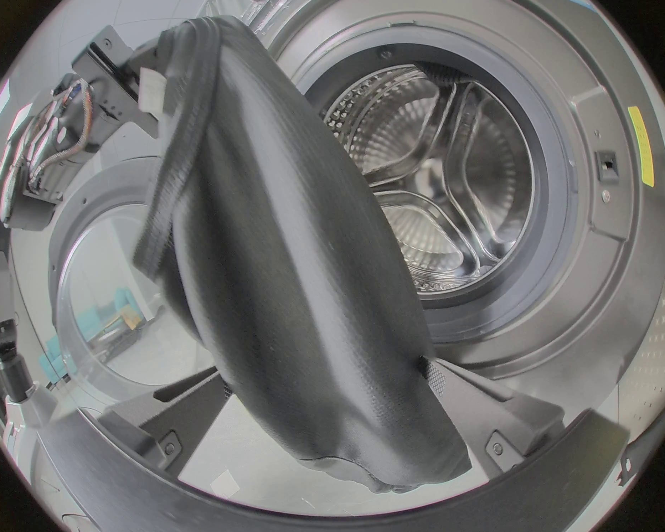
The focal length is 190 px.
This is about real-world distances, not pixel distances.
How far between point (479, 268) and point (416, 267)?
6.42 inches

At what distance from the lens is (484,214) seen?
1.051 feet

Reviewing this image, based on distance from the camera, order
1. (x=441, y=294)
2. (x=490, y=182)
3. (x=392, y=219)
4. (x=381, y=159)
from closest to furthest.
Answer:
(x=441, y=294) → (x=490, y=182) → (x=381, y=159) → (x=392, y=219)

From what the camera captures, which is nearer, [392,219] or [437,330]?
[437,330]

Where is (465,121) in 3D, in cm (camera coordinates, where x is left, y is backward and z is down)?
(-26.4, -25.6, -28.6)

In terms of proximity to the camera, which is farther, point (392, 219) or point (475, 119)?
point (392, 219)

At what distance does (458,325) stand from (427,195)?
1.045ft

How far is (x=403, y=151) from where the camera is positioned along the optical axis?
365mm

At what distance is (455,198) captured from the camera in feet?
1.111

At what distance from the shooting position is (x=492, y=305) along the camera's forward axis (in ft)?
0.431

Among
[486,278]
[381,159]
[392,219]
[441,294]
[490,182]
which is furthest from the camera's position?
[392,219]

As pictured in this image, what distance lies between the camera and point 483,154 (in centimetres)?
27.3

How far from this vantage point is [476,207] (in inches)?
12.76

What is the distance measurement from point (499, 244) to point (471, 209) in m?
0.106

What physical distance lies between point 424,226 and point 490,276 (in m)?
0.279

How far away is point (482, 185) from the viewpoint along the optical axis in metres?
0.299

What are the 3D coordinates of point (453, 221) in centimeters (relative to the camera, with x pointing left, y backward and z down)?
(-27.4, -36.7, -10.0)

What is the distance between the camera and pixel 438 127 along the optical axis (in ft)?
0.957

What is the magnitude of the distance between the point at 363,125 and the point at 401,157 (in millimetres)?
128

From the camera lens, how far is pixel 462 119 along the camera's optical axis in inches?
10.13

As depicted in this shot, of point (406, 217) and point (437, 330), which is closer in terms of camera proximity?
point (437, 330)

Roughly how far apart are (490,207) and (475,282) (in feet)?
0.794

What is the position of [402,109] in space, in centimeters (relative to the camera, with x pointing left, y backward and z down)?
(-16.0, -32.4, -35.4)
